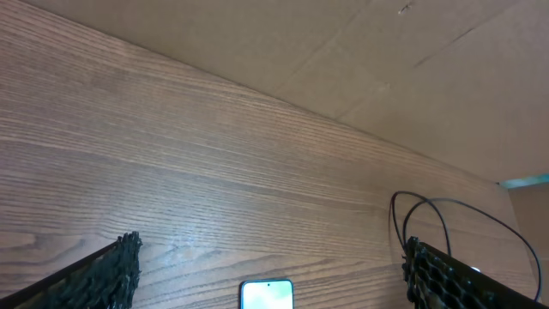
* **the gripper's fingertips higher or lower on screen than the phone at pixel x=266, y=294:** higher
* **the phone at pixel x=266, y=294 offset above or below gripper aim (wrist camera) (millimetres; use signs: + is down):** 241
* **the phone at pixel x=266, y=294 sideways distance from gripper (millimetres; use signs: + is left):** 11
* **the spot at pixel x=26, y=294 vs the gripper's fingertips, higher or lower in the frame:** lower
